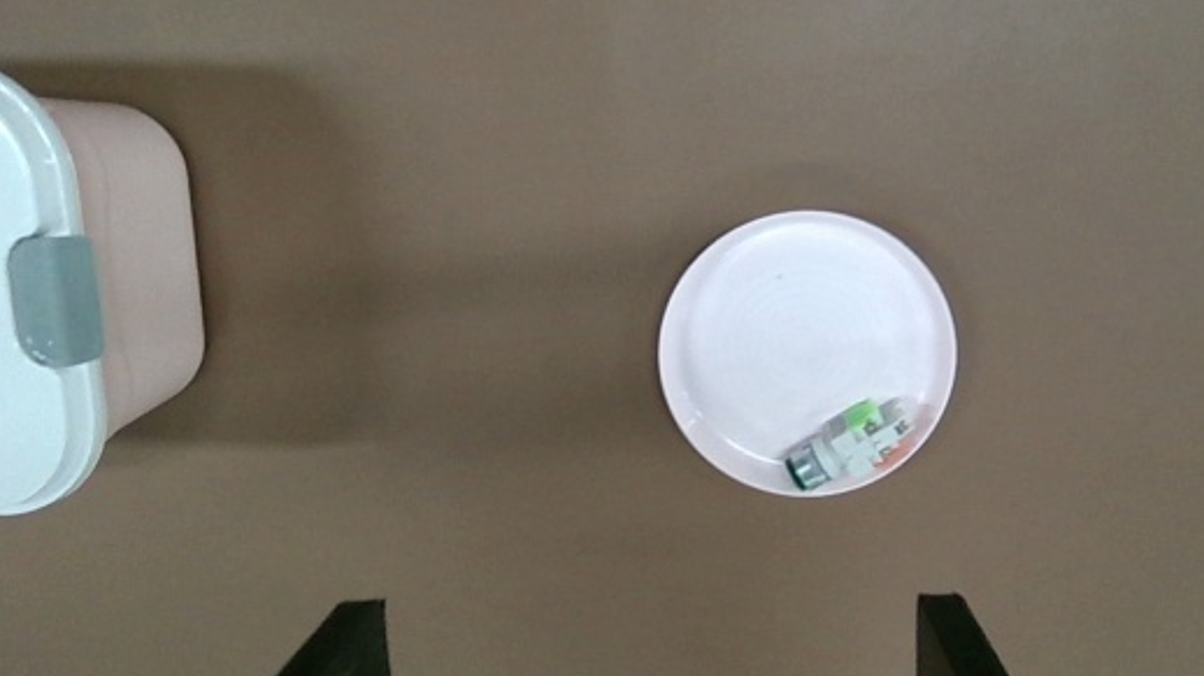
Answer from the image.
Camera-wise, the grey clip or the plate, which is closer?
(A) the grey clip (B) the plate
(A)

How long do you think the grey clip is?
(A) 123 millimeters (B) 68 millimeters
(B)

